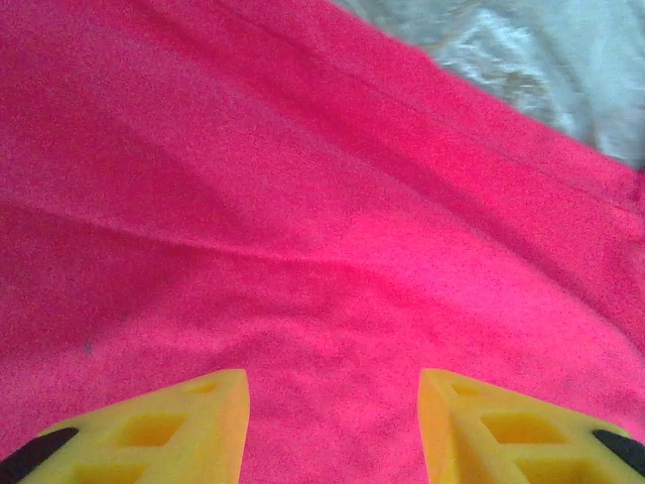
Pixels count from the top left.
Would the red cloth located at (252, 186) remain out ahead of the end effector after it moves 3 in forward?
no

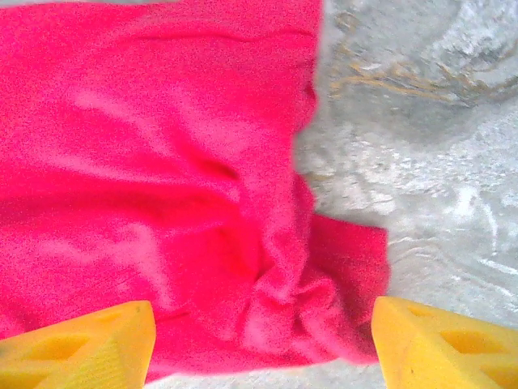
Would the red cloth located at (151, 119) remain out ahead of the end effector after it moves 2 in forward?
yes

